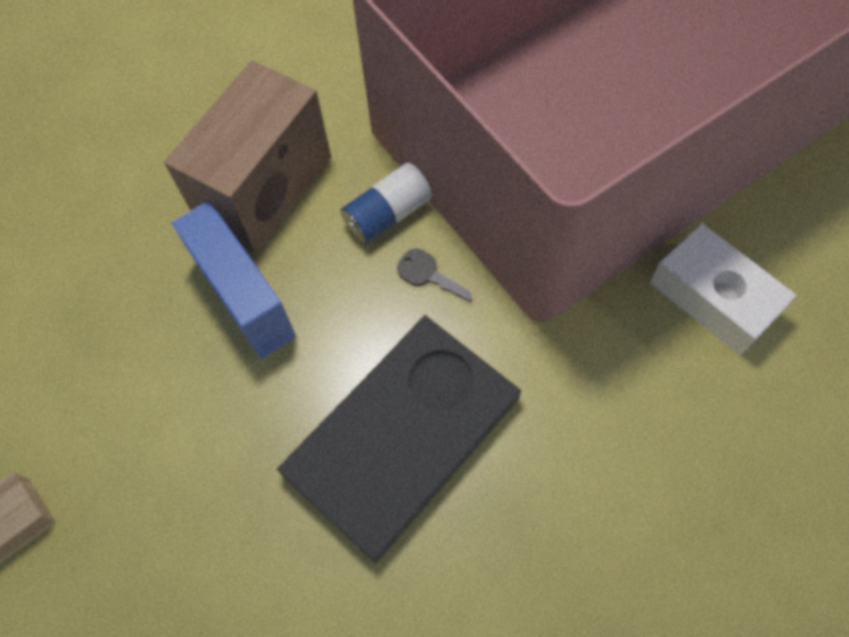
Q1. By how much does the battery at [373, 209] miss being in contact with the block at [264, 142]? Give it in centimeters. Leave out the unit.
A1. 3.4

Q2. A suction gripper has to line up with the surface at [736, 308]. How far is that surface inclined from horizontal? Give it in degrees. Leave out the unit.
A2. 0

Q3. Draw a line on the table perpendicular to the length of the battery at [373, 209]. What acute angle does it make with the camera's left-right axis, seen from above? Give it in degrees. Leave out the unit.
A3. 55

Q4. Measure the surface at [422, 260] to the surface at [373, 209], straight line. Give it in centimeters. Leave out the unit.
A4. 4.2

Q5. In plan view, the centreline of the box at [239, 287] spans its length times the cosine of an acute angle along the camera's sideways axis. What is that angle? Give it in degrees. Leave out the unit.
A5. 54

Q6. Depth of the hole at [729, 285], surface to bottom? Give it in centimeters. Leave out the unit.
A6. 1.6

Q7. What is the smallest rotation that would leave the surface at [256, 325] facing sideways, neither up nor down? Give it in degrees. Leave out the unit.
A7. 1

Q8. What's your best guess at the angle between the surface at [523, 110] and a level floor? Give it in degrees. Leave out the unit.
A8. 0

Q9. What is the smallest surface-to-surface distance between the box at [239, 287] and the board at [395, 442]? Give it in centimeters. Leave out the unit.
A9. 5.1

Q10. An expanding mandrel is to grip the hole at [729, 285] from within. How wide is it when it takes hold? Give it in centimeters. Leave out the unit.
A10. 1.8

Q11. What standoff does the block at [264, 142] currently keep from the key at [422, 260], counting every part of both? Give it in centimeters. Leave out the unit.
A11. 7.8

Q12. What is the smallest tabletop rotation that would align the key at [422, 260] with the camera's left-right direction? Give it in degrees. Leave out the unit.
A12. 35

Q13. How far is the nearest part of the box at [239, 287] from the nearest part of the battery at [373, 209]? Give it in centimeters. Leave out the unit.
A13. 6.2

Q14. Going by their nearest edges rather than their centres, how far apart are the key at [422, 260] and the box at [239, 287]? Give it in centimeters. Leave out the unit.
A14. 7.0

